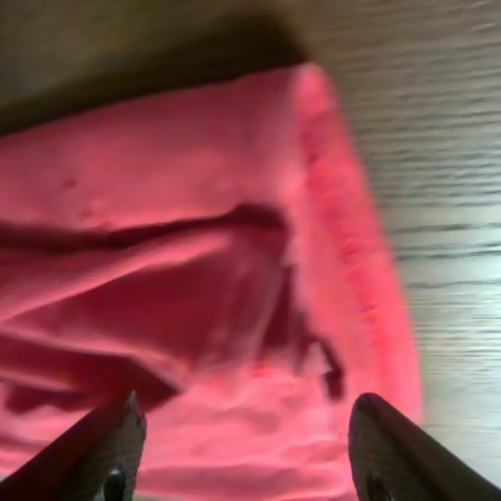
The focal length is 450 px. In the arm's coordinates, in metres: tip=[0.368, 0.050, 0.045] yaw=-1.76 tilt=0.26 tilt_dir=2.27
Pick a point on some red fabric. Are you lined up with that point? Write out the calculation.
Red fabric: pixel (139, 248)
Spot straight below the gripper: (270, 287)
Gap right in the picture ≈ -0.038 m
Gap up in the picture ≈ 0.007 m
Picture right, in the arm's axes = (cos(yaw), sin(yaw)) = (cos(-1.76), sin(-1.76)) = (-0.188, -0.982)
Picture up, in the arm's axes = (-sin(yaw), cos(yaw)) = (0.982, -0.188)
Move = gap right × picture right + gap up × picture up = -0.038 × (-0.188, -0.982) + 0.007 × (0.982, -0.188) = (0.014, 0.036) m
Goal = tip + move = (0.368, 0.050) + (0.014, 0.036) = (0.382, 0.086) m
Distance to move = √(0.014² + 0.036²) = 0.039 m
Lined up (within 0.02 m)? 0.039 ≥ 0.02, so no
